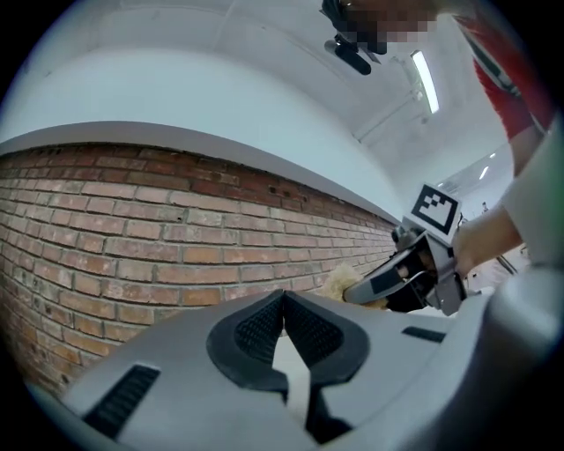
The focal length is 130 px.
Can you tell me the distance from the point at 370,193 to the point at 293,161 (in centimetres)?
86.9

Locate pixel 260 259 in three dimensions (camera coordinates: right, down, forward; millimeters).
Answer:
(-79, 118, 454)

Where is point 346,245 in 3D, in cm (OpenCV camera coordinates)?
(40.0, 12.3, 78.2)

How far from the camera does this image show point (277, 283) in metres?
0.46

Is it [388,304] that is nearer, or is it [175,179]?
[388,304]

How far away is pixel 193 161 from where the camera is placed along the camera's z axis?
1.420 ft

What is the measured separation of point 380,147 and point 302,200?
307.8cm

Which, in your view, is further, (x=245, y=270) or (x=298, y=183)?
(x=298, y=183)

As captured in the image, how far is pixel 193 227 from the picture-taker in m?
0.37

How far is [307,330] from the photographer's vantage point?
0.07 meters

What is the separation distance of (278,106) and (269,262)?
37.97 inches

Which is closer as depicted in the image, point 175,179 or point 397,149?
point 175,179

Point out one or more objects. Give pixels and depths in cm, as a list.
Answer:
- scrubber (339, 284): 16.9 cm

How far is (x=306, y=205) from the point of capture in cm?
69.3

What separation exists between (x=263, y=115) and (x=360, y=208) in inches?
41.72

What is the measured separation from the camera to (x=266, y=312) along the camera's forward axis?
8.1cm

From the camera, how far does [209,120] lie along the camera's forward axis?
0.37 m

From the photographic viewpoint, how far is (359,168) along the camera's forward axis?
3.606 feet
